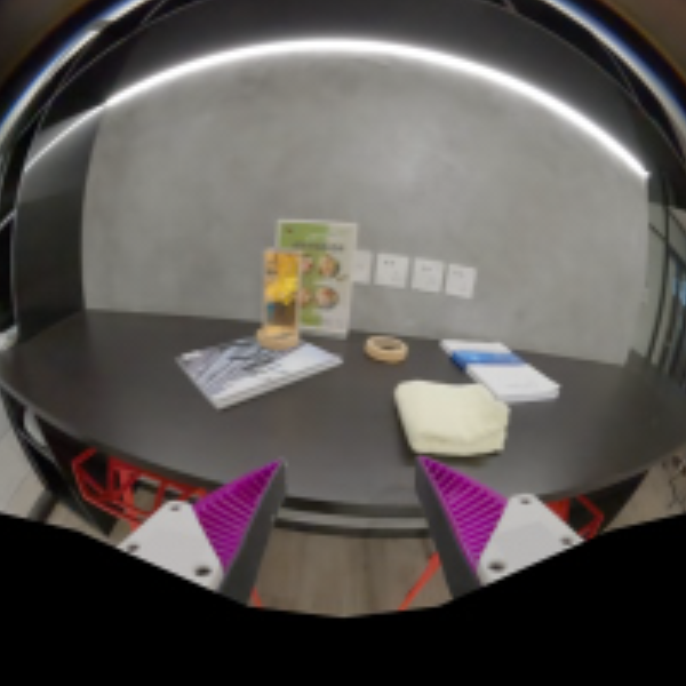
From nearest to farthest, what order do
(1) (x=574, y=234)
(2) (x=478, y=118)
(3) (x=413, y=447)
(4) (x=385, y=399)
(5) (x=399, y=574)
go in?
(3) (x=413, y=447), (4) (x=385, y=399), (2) (x=478, y=118), (1) (x=574, y=234), (5) (x=399, y=574)

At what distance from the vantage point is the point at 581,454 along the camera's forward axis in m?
0.388

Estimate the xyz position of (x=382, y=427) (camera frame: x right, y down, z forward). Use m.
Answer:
(0.064, 0.136, 0.472)

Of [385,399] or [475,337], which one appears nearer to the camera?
[385,399]

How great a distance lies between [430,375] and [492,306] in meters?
0.365

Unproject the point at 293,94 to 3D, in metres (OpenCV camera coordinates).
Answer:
(-0.146, -0.729, 0.636)

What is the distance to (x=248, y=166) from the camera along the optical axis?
2.366 ft

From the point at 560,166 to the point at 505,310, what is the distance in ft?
1.861

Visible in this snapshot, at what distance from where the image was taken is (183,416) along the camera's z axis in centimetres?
43.1

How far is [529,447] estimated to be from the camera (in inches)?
16.66

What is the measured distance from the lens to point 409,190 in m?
0.736

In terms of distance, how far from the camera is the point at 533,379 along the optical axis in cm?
63.0

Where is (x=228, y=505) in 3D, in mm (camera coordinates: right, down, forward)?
(-46, 65, 101)

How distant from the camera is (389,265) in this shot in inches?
31.99

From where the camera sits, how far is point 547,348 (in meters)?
0.871

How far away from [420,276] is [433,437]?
53.0 cm

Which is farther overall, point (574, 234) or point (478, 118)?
point (574, 234)

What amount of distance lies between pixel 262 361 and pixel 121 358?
36.4 centimetres

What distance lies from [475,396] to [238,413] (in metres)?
0.413

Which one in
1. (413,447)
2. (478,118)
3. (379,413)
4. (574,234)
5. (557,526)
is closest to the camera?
(557,526)

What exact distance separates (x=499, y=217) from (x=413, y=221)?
26.8cm

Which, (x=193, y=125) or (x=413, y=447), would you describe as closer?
(x=413, y=447)

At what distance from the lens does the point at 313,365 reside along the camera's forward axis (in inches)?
24.68
